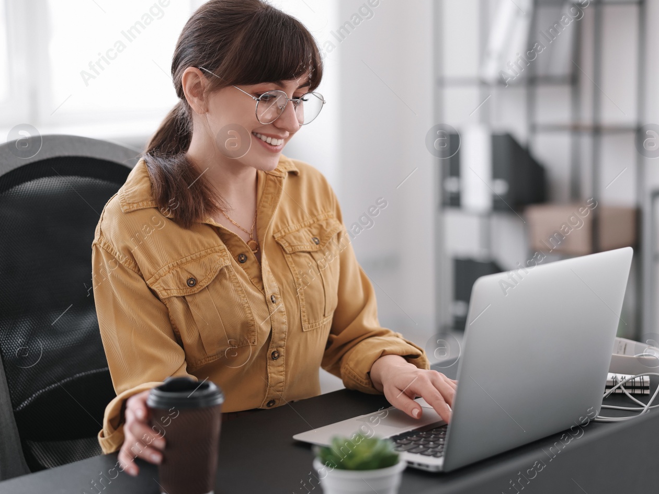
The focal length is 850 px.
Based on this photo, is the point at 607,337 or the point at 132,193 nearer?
the point at 607,337

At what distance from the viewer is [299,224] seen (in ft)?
4.60

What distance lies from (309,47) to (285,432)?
586mm

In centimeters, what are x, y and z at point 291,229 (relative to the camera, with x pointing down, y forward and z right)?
(-3, 138, -6)

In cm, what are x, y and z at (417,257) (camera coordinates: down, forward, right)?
(6, 429, 44)

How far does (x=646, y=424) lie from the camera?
0.88m

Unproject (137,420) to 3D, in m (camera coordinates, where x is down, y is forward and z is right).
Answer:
(0.18, 0.90, -0.20)

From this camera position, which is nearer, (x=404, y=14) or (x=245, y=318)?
(x=245, y=318)

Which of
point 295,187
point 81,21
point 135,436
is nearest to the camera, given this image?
point 135,436

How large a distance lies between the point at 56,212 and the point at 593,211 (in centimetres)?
241

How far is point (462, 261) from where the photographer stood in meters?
3.85

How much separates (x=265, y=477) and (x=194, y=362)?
37cm

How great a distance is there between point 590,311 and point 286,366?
1.71 ft

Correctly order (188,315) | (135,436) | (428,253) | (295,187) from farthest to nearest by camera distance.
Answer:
(428,253) → (295,187) → (188,315) → (135,436)

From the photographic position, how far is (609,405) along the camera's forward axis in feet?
3.68

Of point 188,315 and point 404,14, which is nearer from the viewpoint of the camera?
point 188,315

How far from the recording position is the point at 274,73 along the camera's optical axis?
49.5 inches

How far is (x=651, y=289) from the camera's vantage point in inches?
128

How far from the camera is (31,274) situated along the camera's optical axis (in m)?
1.32

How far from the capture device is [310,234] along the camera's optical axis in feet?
4.61

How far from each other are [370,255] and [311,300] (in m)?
2.83

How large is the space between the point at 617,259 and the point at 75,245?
85 cm

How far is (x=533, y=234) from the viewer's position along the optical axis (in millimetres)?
3513
